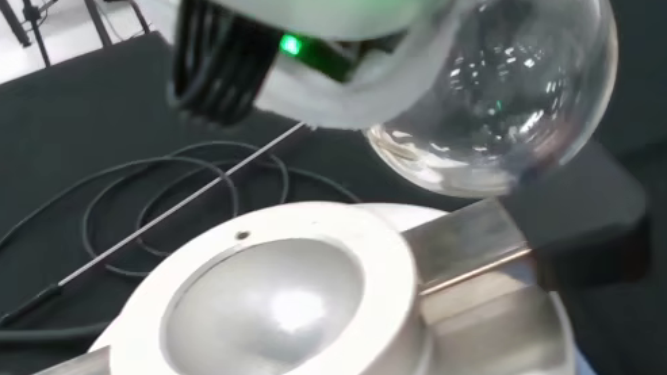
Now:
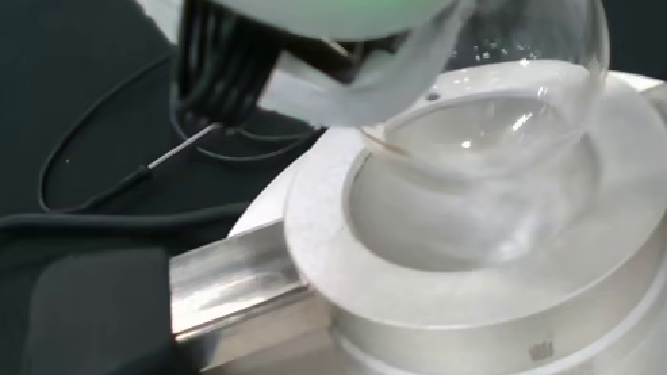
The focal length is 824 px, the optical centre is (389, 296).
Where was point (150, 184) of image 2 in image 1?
[60, 300]
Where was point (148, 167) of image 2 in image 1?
[58, 284]
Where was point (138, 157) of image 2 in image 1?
[51, 274]
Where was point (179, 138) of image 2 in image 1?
[88, 256]
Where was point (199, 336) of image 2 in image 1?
out of view
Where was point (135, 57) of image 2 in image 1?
[56, 180]
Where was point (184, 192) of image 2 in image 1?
[91, 306]
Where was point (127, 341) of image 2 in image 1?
out of view
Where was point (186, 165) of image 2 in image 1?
[93, 281]
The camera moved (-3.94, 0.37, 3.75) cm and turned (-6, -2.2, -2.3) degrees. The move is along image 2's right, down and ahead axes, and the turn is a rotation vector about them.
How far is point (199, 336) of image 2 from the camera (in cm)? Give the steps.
Same point in image 1: out of view, so can't triangulate
Estimated depth ≈ 16.7 cm
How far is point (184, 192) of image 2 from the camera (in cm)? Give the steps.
Same point in image 1: (91, 306)
Lens distortion: small
Without the rotation = (91, 306) rotated by (6, 2.2, 2.3) degrees = (127, 209)
Shift in x = 127 − 184 = -57 px
Pixels from centre = 127 − 389 = -262 px
Depth = (focal length × move right − pixels from centre × move ahead) / shift = (824 × (-3.94) − (-262) × 3.75) / (-57) = (-3246.56 − (-982.5)) / (-57) = -2264.06 / (-57) = 39.7 cm
